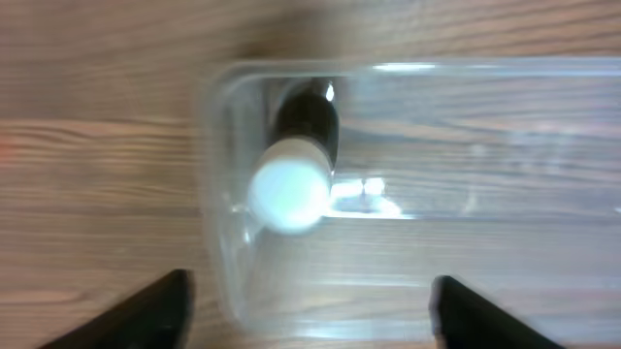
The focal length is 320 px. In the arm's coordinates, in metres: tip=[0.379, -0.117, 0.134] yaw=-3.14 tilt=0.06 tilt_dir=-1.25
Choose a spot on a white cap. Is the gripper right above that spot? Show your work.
White cap: at (292, 178)
Going straight down, the gripper lands at: (312, 205)
Offset right in the picture ~ -0.009 m
Offset up in the picture ~ 0.012 m
Picture right, in the arm's axes = (cos(yaw), sin(yaw)) = (cos(-3.14), sin(-3.14)) = (-1.000, -0.002)
Picture up, in the arm's axes = (-sin(yaw), cos(yaw)) = (0.002, -1.000)
Move = offset right * picture right + offset up * picture up = -0.009 * (-1.000, -0.002) + 0.012 * (0.002, -1.000) = (0.009, -0.012) m
Target = tip + move = (0.379, -0.117) + (0.009, -0.012) = (0.388, -0.129) m
Length of the move = sqrt(0.009**2 + (-0.012)**2) = 0.015 m
Lined up (within 0.02 m)? 0.015 < 0.02, so yes
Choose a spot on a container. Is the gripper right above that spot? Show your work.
Container: at (475, 194)
Going straight down, the gripper lands at: (312, 205)
Offset right in the picture ~ 0.123 m
Offset up in the picture ~ -0.035 m (measured in the arm's xy plane; from this camera angle, the point appears above the landing spot)
Picture right, in the arm's axes = (cos(yaw), sin(yaw)) = (cos(-3.14), sin(-3.14)) = (-1.000, -0.002)
Picture up, in the arm's axes = (-sin(yaw), cos(yaw)) = (0.002, -1.000)
Move = offset right * picture right + offset up * picture up = 0.123 * (-1.000, -0.002) + (-0.035) * (0.002, -1.000) = (-0.123, 0.035) m
Target = tip + move = (0.379, -0.117) + (-0.123, 0.035) = (0.256, -0.082) m
Length of the move = sqrt((-0.123)**2 + 0.035**2) = 0.128 m
Lined up (within 0.02 m)? 0.128 >= 0.02, so no
